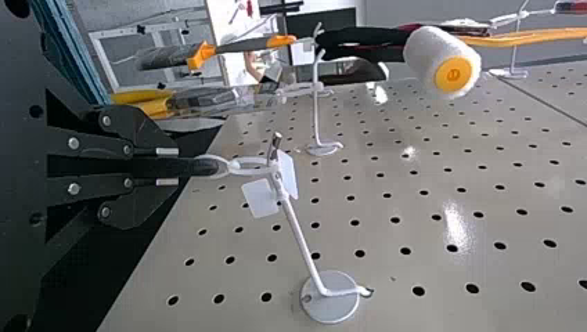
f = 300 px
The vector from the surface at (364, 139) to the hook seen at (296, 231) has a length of 20.1 centimeters.
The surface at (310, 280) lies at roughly 17.8 centimeters from the camera.
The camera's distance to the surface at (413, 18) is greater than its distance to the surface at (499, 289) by 344.4 centimeters.
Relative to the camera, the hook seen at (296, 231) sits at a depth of 14.7 centimeters.
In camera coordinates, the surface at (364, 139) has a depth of 32.5 centimeters.
